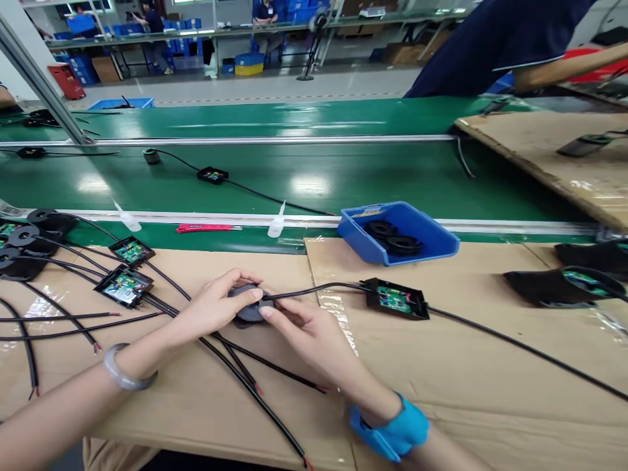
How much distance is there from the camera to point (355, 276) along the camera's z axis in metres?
0.403

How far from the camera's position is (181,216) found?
37.2cm

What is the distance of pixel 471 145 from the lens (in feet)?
2.632

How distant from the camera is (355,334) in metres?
0.332

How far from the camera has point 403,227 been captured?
478 mm

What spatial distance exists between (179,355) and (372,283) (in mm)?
303

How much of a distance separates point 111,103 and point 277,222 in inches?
63.75

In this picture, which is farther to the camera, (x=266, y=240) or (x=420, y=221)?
(x=420, y=221)

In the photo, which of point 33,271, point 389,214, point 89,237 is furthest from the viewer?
point 389,214

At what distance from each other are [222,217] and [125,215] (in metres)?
0.190

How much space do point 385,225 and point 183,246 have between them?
0.381m

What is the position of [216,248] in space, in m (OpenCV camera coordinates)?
(-0.168, 0.031, 0.354)

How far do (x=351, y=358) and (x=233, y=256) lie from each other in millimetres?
229

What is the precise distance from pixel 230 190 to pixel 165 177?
0.223 m

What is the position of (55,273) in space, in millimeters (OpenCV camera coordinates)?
(-421, 92, 209)

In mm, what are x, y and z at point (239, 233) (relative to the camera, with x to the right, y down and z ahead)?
(-134, -6, 395)

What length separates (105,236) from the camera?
287 mm

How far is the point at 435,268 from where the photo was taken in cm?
46.4

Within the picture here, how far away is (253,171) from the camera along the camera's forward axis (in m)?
1.193

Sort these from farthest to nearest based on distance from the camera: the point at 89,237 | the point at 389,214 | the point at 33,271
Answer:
1. the point at 389,214
2. the point at 89,237
3. the point at 33,271

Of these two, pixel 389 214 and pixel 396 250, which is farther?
pixel 389 214

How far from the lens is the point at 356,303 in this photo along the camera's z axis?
1.204 ft
